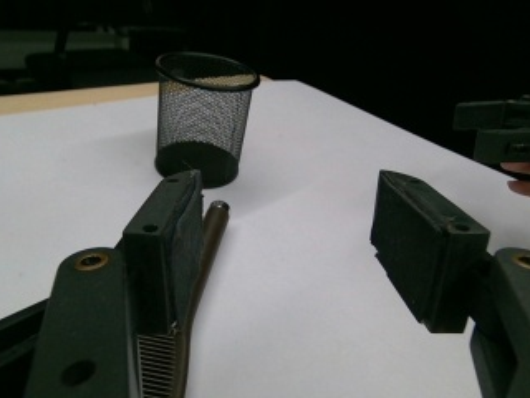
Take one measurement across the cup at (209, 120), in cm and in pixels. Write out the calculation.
Actual span ≈ 7.3 cm
Edge pixels: (160, 108), (243, 129)
Span in pixels = √((243 − 160)² + (129 − 108)²) = 86 px
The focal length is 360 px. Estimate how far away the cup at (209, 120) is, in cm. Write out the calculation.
Depth = focal length × actual span ÷ span in pixels = 360 × 7.3 ÷ 86 = 30.6 cm
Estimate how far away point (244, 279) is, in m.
0.255
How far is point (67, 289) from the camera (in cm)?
6.3
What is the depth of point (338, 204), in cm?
36.0
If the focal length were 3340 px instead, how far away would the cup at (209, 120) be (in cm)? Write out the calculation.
Depth = focal length × actual span ÷ span in pixels = 3340 × 7.3 ÷ 86 = 283.5 cm
